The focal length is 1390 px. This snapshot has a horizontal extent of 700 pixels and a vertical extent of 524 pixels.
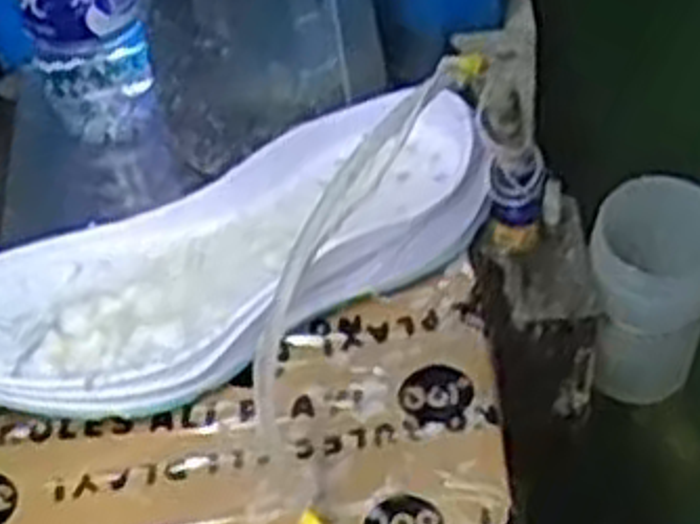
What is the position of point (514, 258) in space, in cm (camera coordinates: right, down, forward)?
(8.4, -0.2, 71.2)

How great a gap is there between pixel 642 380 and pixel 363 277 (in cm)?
23.2

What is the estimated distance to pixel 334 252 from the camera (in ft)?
2.107

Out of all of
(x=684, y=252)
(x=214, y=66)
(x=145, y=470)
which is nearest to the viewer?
(x=145, y=470)

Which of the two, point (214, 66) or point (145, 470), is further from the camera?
point (214, 66)

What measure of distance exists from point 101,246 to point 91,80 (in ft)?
0.400

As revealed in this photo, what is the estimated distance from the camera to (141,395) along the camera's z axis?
60.7 cm

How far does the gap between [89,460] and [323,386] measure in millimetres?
108

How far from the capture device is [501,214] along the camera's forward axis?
681 millimetres

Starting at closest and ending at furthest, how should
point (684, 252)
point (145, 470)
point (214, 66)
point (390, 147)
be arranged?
point (390, 147) < point (145, 470) < point (214, 66) < point (684, 252)

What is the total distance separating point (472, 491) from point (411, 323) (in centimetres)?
9.8

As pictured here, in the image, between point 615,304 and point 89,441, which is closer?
point 89,441

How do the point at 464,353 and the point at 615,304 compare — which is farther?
the point at 615,304

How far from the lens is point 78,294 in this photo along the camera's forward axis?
656mm

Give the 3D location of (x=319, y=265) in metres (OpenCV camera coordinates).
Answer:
(-0.014, 0.002, 0.641)

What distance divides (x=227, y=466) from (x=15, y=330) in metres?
0.114

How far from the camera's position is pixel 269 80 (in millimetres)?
682

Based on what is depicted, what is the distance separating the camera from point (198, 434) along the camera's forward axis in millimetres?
617

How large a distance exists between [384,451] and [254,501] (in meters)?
0.061

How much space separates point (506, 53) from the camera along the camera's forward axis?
0.841m

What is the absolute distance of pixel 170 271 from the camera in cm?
66.0

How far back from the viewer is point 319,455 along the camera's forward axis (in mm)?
608

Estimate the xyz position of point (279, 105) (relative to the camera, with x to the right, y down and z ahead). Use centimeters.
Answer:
(-3.4, -7.6, 69.7)
